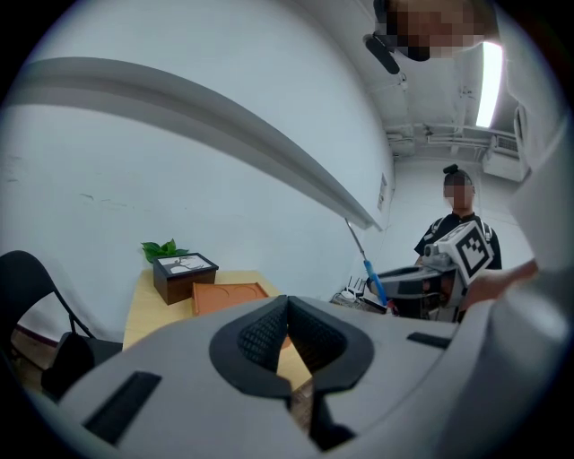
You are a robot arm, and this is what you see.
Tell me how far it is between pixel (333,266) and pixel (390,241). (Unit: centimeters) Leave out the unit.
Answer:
173.1
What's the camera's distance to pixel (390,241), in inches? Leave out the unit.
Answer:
91.5
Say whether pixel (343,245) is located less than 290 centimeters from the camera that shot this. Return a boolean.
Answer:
True
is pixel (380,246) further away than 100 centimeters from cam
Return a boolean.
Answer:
True
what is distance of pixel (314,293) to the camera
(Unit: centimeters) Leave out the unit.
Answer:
139.2
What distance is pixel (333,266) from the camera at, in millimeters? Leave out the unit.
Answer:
1518
